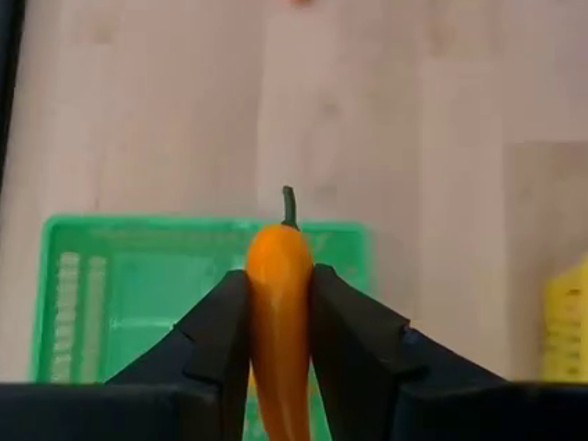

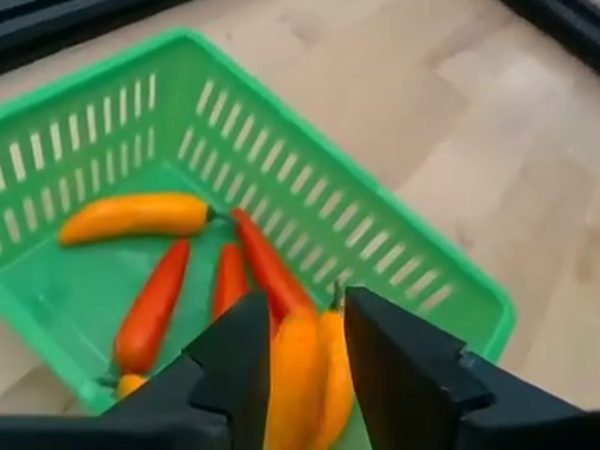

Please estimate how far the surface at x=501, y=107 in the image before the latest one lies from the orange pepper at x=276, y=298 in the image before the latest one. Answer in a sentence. Measured point to point, the surface at x=501, y=107 in the image before the latest one and the orange pepper at x=276, y=298 in the image before the latest one are 23.1 centimetres apart.
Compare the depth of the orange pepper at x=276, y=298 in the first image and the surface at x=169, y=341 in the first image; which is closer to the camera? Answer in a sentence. Comparing the orange pepper at x=276, y=298 in the first image with the surface at x=169, y=341 in the first image, the nearer to the camera is the surface at x=169, y=341 in the first image.
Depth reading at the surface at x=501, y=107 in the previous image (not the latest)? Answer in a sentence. The range from the camera to the surface at x=501, y=107 in the previous image (not the latest) is 27.4 centimetres.
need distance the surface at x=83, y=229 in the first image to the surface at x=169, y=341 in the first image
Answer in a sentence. The distance from the surface at x=83, y=229 in the first image to the surface at x=169, y=341 in the first image is 16.4 centimetres.
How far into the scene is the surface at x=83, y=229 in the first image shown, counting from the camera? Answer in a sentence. The z-distance from the camera to the surface at x=83, y=229 in the first image shown is 20.9 centimetres.
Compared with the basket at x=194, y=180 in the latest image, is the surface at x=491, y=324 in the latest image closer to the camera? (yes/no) yes
